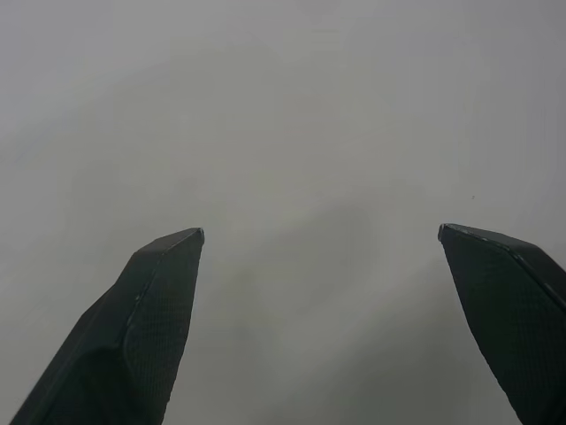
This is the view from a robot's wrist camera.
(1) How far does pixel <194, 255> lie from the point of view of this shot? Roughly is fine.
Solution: approximately 4 inches
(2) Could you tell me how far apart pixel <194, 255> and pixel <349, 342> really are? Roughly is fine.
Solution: approximately 2 inches
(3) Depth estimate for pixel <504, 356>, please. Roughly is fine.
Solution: approximately 3 inches
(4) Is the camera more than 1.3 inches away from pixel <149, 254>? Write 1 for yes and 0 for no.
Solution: 1
